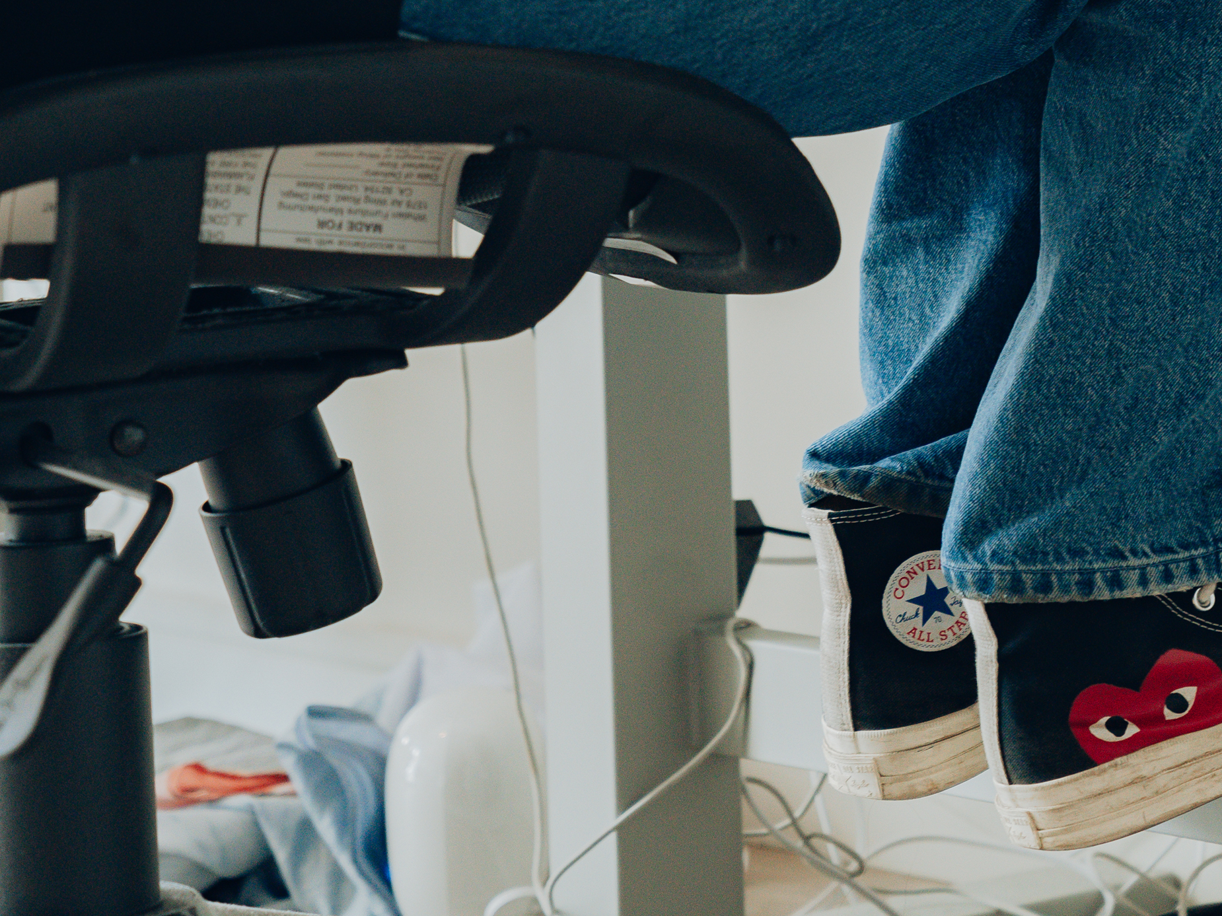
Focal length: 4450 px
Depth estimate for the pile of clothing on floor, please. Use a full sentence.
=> From where the picture was taken, the pile of clothing on floor is about 8.1 feet away.
